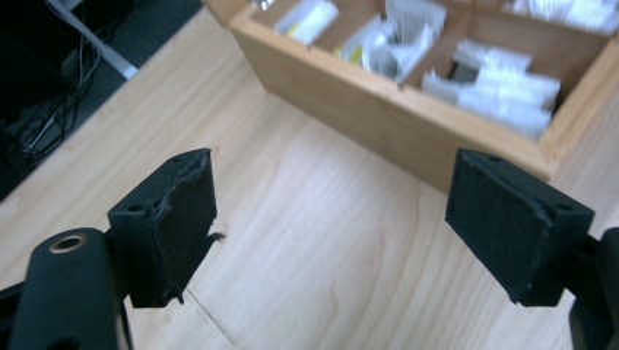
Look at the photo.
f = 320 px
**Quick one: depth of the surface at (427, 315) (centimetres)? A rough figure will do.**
18

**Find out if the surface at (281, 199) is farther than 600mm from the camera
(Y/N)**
N

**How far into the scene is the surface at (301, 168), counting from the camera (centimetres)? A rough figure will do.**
25

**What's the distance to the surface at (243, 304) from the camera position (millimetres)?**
217

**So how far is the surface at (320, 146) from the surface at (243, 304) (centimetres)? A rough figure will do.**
13

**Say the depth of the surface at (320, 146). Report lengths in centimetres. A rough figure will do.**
26

